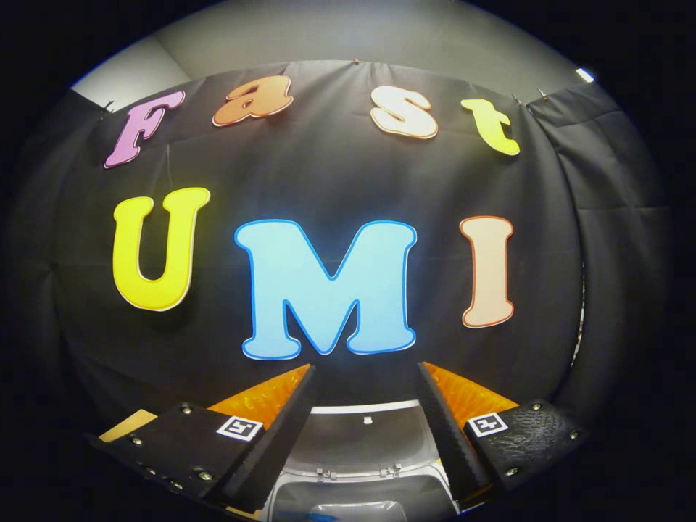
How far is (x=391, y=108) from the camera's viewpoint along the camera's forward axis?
418 mm

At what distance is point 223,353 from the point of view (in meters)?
0.362

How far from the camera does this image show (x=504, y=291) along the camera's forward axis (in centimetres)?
41.2

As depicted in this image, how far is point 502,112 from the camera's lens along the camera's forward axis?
0.455 metres

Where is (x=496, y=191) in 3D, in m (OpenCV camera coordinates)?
(0.334, -0.183, 0.425)

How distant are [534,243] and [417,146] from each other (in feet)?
1.236

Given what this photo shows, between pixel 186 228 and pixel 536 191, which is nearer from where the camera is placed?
pixel 186 228

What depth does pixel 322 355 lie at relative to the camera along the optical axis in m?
0.377

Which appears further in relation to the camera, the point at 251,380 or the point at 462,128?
the point at 462,128

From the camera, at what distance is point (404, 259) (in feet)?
1.307

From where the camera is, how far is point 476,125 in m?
0.438

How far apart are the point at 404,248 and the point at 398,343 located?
196 millimetres

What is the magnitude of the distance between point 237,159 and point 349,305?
0.391 metres

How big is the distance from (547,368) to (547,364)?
0.017 m

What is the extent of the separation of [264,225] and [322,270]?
135mm

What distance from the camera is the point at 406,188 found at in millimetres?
408

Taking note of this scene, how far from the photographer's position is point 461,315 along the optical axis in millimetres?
404

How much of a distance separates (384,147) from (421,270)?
28.7 cm

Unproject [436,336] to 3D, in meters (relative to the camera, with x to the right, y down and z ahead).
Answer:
(0.168, 0.163, 0.398)

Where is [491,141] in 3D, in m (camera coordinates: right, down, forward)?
(0.363, -0.361, 0.436)

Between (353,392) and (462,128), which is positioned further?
(462,128)
